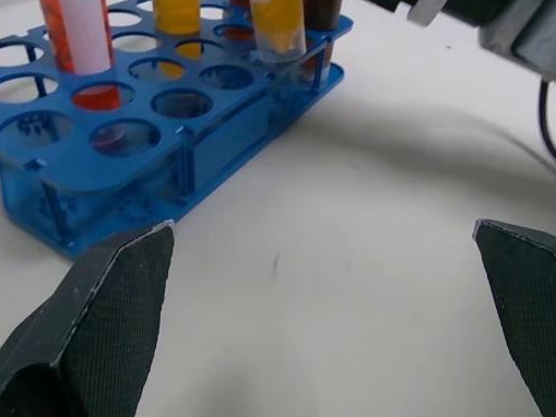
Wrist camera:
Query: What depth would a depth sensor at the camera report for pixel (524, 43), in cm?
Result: ~20.6 cm.
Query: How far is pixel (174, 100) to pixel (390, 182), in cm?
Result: ~12.6 cm.
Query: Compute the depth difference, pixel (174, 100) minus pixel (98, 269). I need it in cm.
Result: ~14.2 cm.
